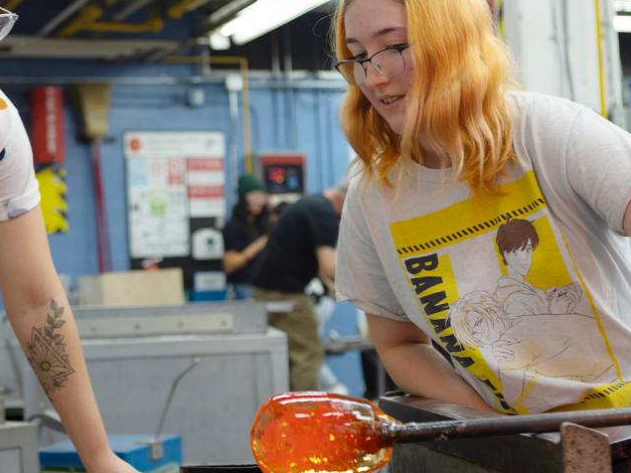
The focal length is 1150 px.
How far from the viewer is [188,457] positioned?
441 cm

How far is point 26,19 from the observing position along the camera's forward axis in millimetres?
9386

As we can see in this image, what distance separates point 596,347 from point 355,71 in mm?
498

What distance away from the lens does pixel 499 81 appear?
1.56m

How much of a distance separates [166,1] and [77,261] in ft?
7.41

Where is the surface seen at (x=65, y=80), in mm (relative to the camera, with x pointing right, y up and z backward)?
(-2011, 1252, -9098)

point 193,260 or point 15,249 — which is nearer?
point 15,249

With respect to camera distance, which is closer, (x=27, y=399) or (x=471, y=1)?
(x=471, y=1)

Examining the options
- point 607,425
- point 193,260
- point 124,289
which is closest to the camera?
point 607,425

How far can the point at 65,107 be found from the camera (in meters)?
9.33

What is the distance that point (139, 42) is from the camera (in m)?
8.93

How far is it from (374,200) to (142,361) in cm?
286

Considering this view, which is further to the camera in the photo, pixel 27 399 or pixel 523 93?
pixel 27 399

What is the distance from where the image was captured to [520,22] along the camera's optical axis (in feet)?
17.8

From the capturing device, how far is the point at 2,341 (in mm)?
4619

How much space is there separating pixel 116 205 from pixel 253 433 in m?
8.29

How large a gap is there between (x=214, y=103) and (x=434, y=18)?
8.42 m

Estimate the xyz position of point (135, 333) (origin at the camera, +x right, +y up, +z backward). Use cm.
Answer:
(-72, -39, -457)

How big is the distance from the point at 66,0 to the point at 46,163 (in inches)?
58.0

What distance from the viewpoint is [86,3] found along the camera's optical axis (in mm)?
8626

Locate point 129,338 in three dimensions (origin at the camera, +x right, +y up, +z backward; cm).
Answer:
(-74, -41, -455)

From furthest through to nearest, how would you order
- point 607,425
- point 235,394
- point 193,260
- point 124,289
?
point 193,260 → point 124,289 → point 235,394 → point 607,425

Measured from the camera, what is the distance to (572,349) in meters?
1.52
